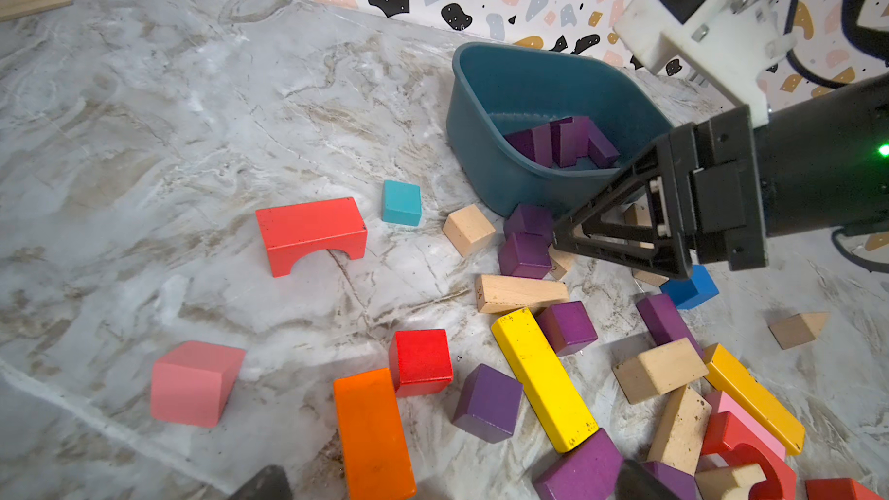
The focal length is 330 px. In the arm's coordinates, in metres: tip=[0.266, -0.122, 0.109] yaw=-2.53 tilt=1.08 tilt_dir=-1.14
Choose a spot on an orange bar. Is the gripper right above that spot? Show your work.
Orange bar: pixel (374, 440)
Spot straight below the gripper: (409, 490)
Error right in the image ~ -0.018 m
Error up in the image ~ 0.020 m
Image right, in the arm's axes = (cos(yaw), sin(yaw)) = (cos(-2.53), sin(-2.53)) = (-0.819, -0.574)
Image up, in the arm's axes = (-sin(yaw), cos(yaw)) = (0.574, -0.819)
Move = error right * image right + error up * image up = -0.018 * (-0.819, -0.574) + 0.020 * (0.574, -0.819) = (0.026, -0.006) m
Target = tip + move = (0.266, -0.122) + (0.026, -0.006) = (0.292, -0.128) m
Distance to move = sqrt(0.026**2 + (-0.006)**2) = 0.027 m
Lined up (within 0.02 m)? 0.027 >= 0.02, so no
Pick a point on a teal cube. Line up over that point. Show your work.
Teal cube: pixel (401, 203)
Spot straight below the gripper: (409, 490)
Error right in the image ~ -0.016 m
Error up in the image ~ 0.175 m
Image right, in the arm's axes = (cos(yaw), sin(yaw)) = (cos(-2.53), sin(-2.53)) = (-0.819, -0.574)
Image up, in the arm's axes = (-sin(yaw), cos(yaw)) = (0.574, -0.819)
Move = error right * image right + error up * image up = -0.016 * (-0.819, -0.574) + 0.175 * (0.574, -0.819) = (0.114, -0.134) m
Target = tip + move = (0.266, -0.122) + (0.114, -0.134) = (0.380, -0.256) m
Distance to move = sqrt(0.114**2 + (-0.134)**2) = 0.176 m
Lined up before moving (within 0.02 m)? 0.176 >= 0.02, so no
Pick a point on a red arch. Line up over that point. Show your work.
Red arch: pixel (310, 234)
Spot straight below the gripper: (409, 490)
Error right in the image ~ -0.069 m
Error up in the image ~ 0.123 m
Image right, in the arm's axes = (cos(yaw), sin(yaw)) = (cos(-2.53), sin(-2.53)) = (-0.819, -0.574)
Image up, in the arm's axes = (-sin(yaw), cos(yaw)) = (0.574, -0.819)
Move = error right * image right + error up * image up = -0.069 * (-0.819, -0.574) + 0.123 * (0.574, -0.819) = (0.127, -0.061) m
Target = tip + move = (0.266, -0.122) + (0.127, -0.061) = (0.393, -0.183) m
Distance to move = sqrt(0.127**2 + (-0.061)**2) = 0.141 m
Lined up before moving (within 0.02 m)? 0.141 >= 0.02, so no
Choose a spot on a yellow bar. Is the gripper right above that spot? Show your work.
Yellow bar: pixel (542, 380)
Spot straight below the gripper: (409, 490)
Error right in the image ~ 0.086 m
Error up in the image ~ 0.060 m
Image right, in the arm's axes = (cos(yaw), sin(yaw)) = (cos(-2.53), sin(-2.53)) = (-0.819, -0.574)
Image up, in the arm's axes = (-sin(yaw), cos(yaw)) = (0.574, -0.819)
Move = error right * image right + error up * image up = 0.086 * (-0.819, -0.574) + 0.060 * (0.574, -0.819) = (-0.036, -0.099) m
Target = tip + move = (0.266, -0.122) + (-0.036, -0.099) = (0.230, -0.221) m
Distance to move = sqrt((-0.036)**2 + (-0.099)**2) = 0.105 m
Lined up (within 0.02 m)? 0.105 >= 0.02, so no
